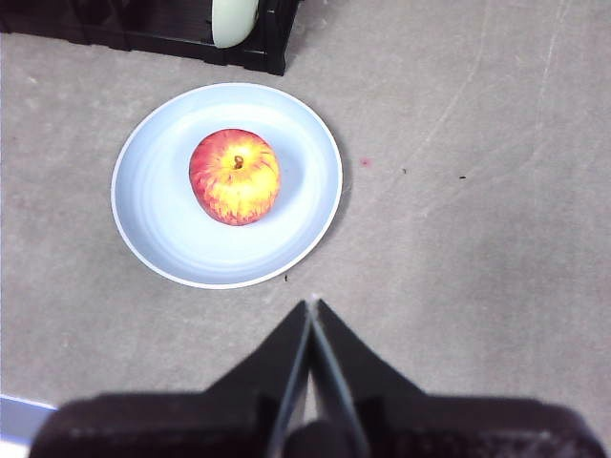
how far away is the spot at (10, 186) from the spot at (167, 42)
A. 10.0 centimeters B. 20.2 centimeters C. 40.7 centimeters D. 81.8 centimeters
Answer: B
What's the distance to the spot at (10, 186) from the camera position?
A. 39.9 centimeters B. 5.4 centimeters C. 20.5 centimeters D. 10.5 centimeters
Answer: A
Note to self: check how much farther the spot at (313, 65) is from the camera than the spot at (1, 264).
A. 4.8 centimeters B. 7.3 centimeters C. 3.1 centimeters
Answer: B
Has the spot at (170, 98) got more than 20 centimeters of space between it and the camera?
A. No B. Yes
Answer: B
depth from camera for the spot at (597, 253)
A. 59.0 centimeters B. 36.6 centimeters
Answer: B
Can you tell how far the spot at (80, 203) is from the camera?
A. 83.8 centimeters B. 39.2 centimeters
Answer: B
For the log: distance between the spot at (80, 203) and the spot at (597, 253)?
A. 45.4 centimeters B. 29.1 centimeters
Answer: A
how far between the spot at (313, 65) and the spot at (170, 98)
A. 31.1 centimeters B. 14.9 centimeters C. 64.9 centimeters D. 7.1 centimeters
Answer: B
